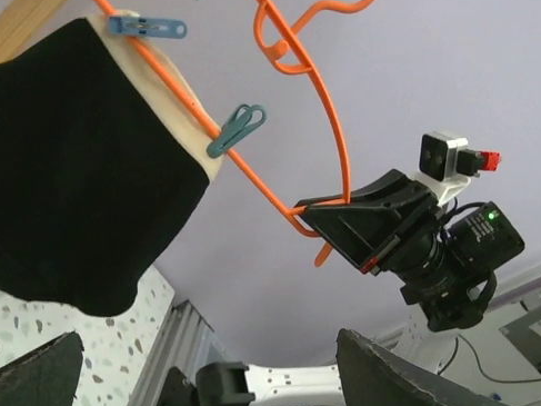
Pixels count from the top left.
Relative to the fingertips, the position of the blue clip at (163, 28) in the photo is higher.
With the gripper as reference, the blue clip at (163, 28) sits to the left.
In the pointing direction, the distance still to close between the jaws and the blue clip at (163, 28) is 25.3 centimetres.
